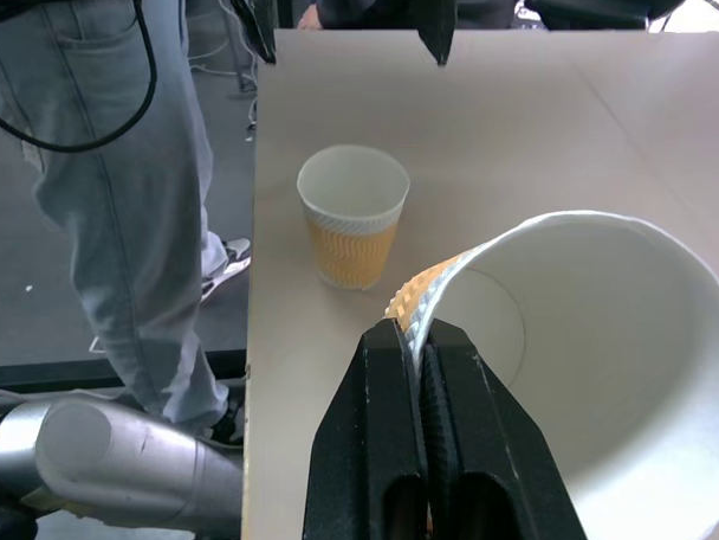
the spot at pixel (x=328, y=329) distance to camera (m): 0.332
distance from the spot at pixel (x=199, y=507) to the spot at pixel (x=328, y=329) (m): 0.247
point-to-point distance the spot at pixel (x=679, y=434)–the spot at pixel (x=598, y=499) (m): 0.023
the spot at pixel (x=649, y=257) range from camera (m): 0.094
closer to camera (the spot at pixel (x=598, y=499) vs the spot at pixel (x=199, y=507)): spot at pixel (x=598, y=499)
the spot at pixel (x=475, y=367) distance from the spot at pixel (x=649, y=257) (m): 0.049
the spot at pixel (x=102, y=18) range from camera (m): 0.433
